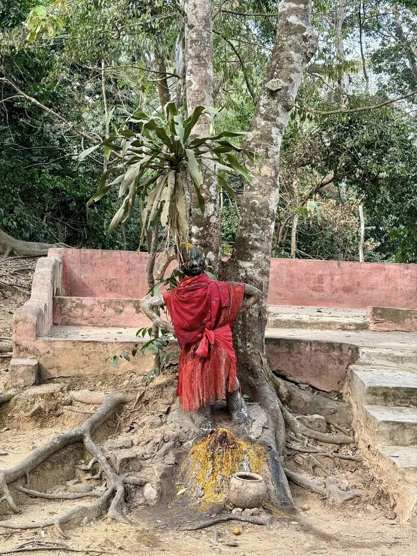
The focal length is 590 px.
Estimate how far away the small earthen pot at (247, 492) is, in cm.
420.7
